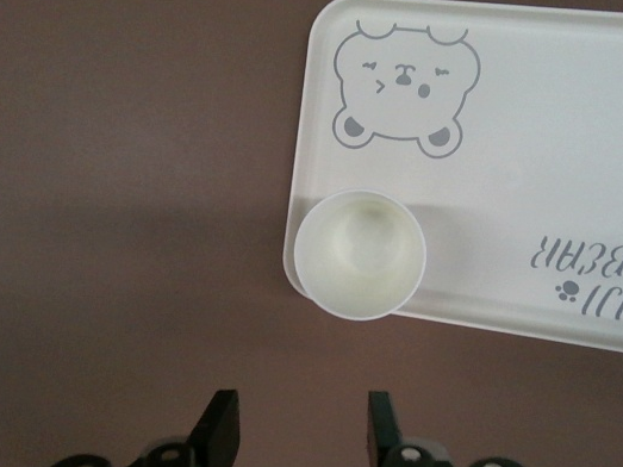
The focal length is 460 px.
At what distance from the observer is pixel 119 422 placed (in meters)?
0.405

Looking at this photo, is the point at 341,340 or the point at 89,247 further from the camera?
the point at 89,247

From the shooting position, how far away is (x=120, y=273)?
394 millimetres

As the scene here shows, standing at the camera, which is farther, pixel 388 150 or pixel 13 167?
pixel 13 167

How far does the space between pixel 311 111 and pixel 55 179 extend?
0.228m

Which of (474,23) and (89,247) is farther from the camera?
(89,247)

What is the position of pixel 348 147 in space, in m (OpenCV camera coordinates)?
(0.028, -0.064, 0.345)

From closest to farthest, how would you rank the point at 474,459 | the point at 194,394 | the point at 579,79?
the point at 579,79 → the point at 474,459 → the point at 194,394

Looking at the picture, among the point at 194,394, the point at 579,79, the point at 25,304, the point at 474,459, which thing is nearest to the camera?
the point at 579,79

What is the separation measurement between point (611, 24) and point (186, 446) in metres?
0.352

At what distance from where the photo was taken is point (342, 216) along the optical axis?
0.349 metres

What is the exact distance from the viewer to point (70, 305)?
1.333 feet

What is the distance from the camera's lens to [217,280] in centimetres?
37.7

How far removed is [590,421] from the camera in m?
0.324

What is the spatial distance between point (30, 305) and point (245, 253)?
0.209m

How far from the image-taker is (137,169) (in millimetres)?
384

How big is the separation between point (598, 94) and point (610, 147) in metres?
0.036

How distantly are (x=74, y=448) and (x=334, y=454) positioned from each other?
24.0 cm

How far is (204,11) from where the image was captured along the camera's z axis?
363mm

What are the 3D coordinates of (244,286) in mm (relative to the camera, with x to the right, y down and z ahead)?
(-53, 43, 372)

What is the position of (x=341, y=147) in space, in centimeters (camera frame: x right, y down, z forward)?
(2.2, -6.4, 34.6)

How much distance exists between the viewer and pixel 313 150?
0.350 m

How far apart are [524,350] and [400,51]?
0.773 ft
